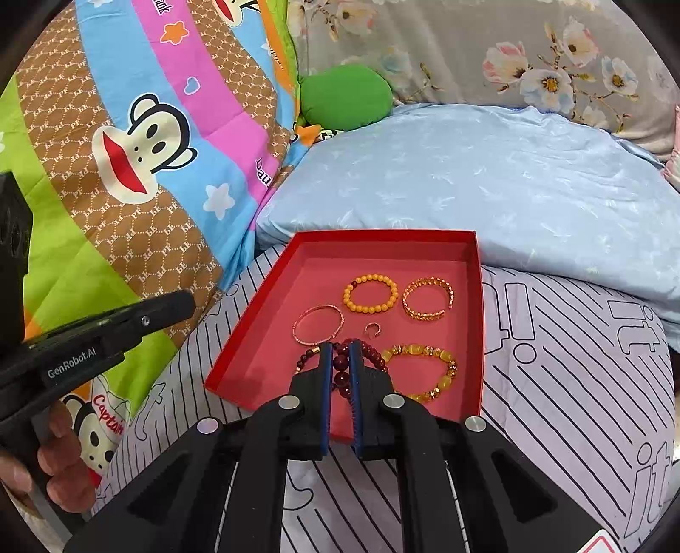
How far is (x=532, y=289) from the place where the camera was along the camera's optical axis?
0.817 ft

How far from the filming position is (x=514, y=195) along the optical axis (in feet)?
1.077

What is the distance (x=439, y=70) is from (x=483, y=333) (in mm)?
966

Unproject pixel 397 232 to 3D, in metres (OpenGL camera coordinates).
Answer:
(0.068, 0.065, -0.309)

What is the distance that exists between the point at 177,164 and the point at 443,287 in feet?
1.457

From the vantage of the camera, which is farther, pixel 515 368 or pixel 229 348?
pixel 229 348

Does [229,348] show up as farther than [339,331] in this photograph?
No

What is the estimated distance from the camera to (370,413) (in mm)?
78

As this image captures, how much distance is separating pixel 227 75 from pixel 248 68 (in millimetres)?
68

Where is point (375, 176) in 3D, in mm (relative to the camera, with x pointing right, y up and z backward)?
(62, 203, -456)

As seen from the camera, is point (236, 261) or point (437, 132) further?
point (437, 132)

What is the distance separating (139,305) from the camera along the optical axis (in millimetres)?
113

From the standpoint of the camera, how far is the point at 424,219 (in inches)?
13.14

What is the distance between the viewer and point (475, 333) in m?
0.218

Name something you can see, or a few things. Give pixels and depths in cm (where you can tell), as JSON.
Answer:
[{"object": "thin pink bangle", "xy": [317, 324]}, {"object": "dark red bead bracelet", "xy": [340, 366]}, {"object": "yellow bead bracelet", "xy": [425, 374]}, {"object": "orange bead bracelet", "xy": [371, 294]}, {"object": "light blue pillow", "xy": [489, 179], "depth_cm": 37.3}, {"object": "small ring", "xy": [372, 330]}]

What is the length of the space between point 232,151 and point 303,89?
20.73 inches

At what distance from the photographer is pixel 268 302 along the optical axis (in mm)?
313

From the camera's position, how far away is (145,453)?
0.704 feet
